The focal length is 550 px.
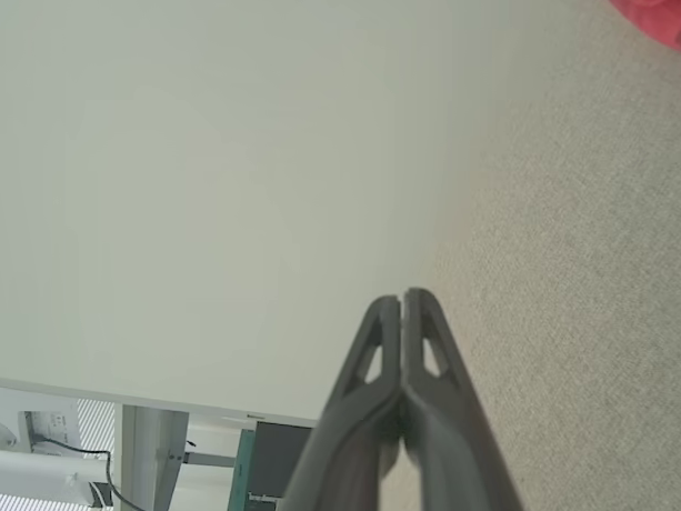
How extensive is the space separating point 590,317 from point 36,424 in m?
1.52

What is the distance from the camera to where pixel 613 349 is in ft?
0.69

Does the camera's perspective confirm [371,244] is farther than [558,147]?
Yes

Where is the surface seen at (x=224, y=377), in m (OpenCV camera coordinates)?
(-0.221, 0.236, 1.077)

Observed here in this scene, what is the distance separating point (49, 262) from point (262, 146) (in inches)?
16.14

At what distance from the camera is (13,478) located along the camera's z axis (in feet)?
4.78

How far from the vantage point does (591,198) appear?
244 millimetres

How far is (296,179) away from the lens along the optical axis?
865 mm

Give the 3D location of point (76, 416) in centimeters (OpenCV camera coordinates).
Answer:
(-64.7, 39.6, 140.4)

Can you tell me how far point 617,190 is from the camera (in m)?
0.23

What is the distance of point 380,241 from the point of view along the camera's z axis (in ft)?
3.02

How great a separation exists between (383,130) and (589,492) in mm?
674

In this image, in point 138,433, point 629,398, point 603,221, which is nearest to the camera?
point 629,398

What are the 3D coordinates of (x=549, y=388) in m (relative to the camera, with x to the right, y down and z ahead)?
(0.098, 0.063, 0.249)

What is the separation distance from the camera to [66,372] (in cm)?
106.1

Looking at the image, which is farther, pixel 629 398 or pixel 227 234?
pixel 227 234

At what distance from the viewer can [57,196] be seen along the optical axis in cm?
87.7

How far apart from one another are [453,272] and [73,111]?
647mm

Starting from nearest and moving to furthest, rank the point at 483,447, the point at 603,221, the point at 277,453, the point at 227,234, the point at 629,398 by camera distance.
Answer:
the point at 483,447 → the point at 629,398 → the point at 603,221 → the point at 227,234 → the point at 277,453

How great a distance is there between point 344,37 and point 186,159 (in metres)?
0.30

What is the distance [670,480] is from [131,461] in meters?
1.31

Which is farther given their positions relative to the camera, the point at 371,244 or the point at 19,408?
the point at 19,408

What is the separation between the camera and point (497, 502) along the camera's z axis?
0.06 m
